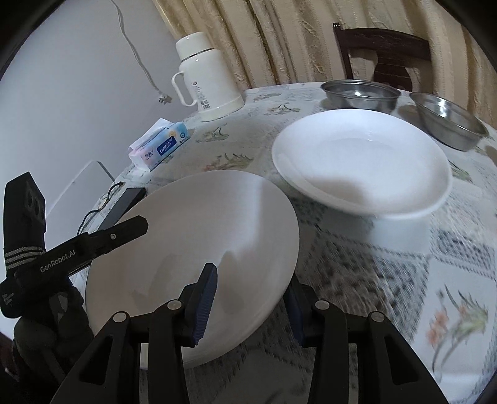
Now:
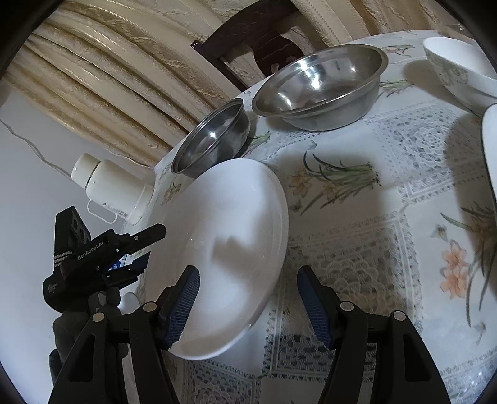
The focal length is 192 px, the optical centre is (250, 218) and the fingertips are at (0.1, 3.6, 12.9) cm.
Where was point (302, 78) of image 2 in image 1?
[436, 108]
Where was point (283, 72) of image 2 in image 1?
[428, 96]
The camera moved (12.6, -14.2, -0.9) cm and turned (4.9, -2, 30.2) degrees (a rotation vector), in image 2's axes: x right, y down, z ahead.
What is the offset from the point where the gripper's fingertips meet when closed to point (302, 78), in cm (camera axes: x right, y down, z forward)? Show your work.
In image 1: (436, 108)
Lens distortion: too large to triangulate
Depth ≈ 18.7 cm
Right of the camera ≈ 6.6 cm
Down from the camera ≈ -17.7 cm
Offset = (right, down, depth) - fingertips = (6.6, -17.7, 18.7) - (0.1, 3.6, 12.9) = (6.5, -21.3, 5.8) cm
Between the fingers? no
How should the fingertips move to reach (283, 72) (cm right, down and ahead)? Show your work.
In image 1: (428, 96)
Lens distortion: too large to triangulate
Depth ≈ 19.3 cm
Right of the camera ≈ 4.4 cm
Down from the camera ≈ -19.1 cm
Offset = (right, down, depth) - fingertips = (4.4, -19.1, 19.3) - (0.1, 3.6, 12.9) = (4.3, -22.7, 6.4) cm
Between the fingers? no
